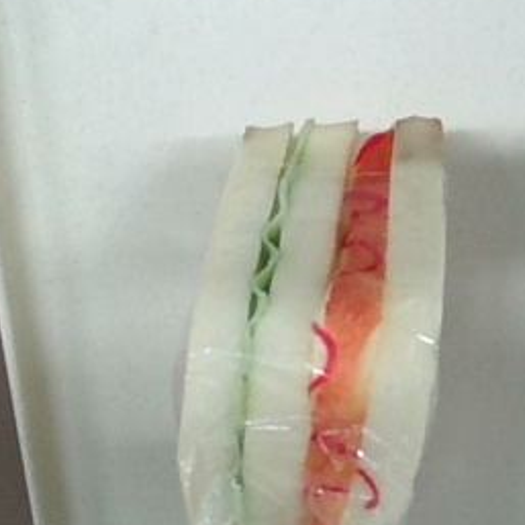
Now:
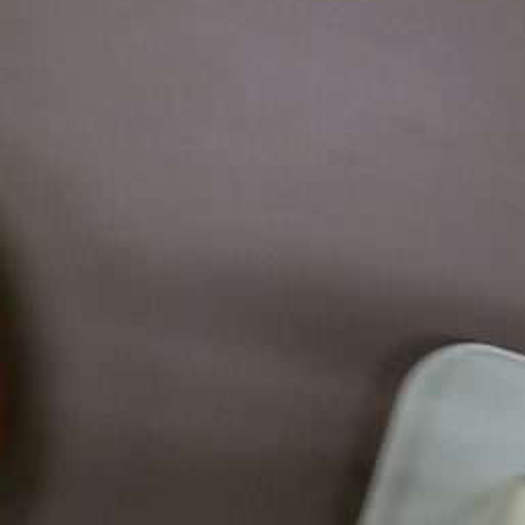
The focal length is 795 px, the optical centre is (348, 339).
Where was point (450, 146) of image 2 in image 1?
out of view
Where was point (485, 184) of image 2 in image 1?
out of view
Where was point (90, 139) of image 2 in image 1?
out of view
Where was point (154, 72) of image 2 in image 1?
out of view
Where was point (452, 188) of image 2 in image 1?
out of view
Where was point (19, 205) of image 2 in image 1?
out of view
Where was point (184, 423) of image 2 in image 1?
out of view
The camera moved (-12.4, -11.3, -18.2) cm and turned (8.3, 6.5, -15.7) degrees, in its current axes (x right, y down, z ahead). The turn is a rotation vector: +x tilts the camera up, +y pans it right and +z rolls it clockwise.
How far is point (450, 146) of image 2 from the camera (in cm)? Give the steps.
Same point in image 1: out of view, so can't triangulate
Estimated depth ≈ 36.5 cm
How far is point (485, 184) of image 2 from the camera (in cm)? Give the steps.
Same point in image 1: out of view, so can't triangulate
Estimated depth ≈ 36.9 cm
